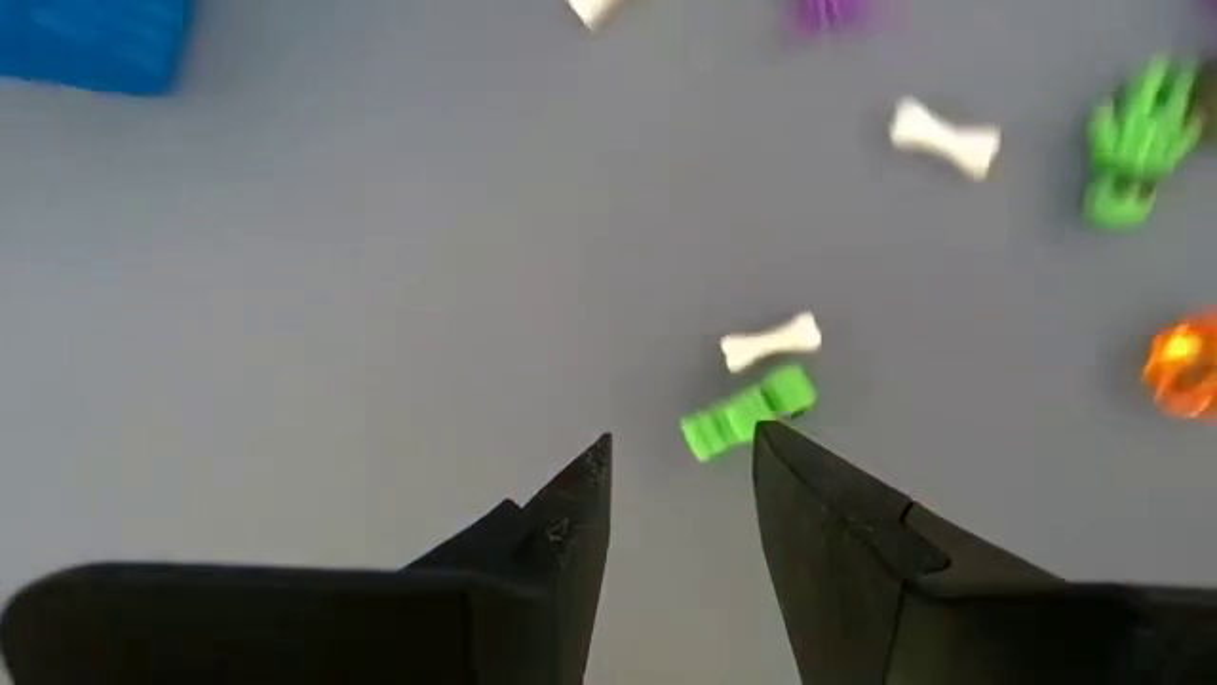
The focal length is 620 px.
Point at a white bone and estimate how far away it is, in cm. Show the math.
Location: (923, 132)
Edges: (891, 121), (994, 156)
Size in pixels = √((994 − 891)² + (156 − 121)²) = 109 px
Physical size ≈ 2.6 cm
Depth = focal length × physical size ÷ size in pixels = 620 × 2.6 ÷ 109 = 14.8 cm
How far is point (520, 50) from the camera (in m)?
0.167
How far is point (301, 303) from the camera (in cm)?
18.4
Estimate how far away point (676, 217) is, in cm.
16.4
